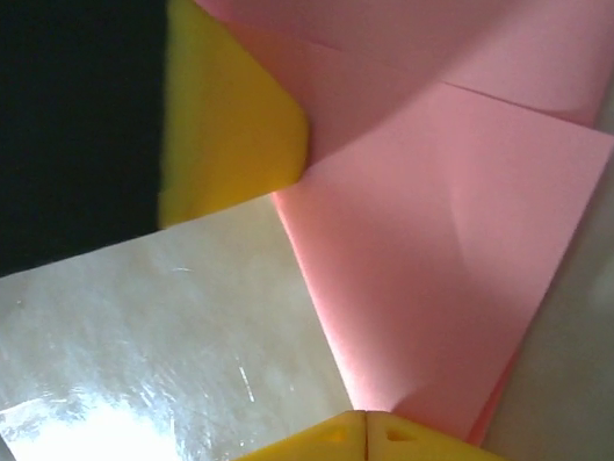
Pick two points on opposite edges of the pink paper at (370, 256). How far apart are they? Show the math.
Real size: about 6.4 cm
Edges: (337, 363), (425, 82)
Apparent size = sqrt((425 - 337)^2 + (363 - 82)^2) = 294 px
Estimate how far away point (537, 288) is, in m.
0.081
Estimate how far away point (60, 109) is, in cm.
6.1
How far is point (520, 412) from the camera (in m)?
0.086
